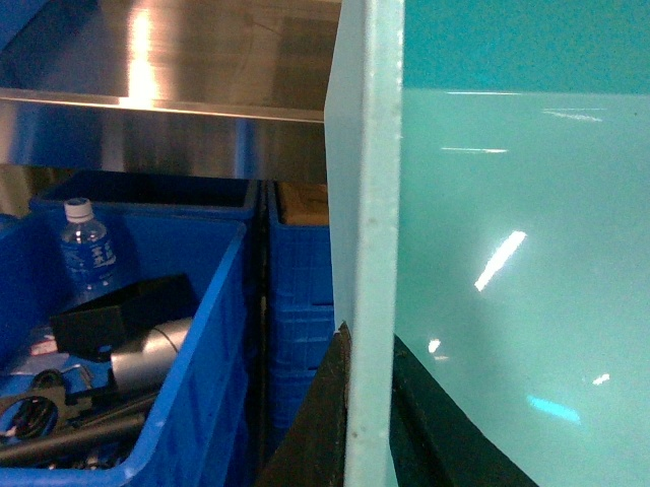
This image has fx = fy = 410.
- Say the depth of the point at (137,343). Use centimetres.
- In this image, the depth of the point at (137,343) is roughly 50.3 centimetres.
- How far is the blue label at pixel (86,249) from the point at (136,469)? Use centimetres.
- A straight line from the blue label at pixel (86,249) to the point at (136,469) would be 38.0 centimetres long.
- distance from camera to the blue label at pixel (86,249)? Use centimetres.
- The blue label at pixel (86,249) is at a depth of 57.0 centimetres.
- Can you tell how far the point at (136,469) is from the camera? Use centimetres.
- The distance from the camera to the point at (136,469) is 29.1 centimetres.
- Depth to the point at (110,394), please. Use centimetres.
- The range from the camera to the point at (110,394) is 48.0 centimetres.
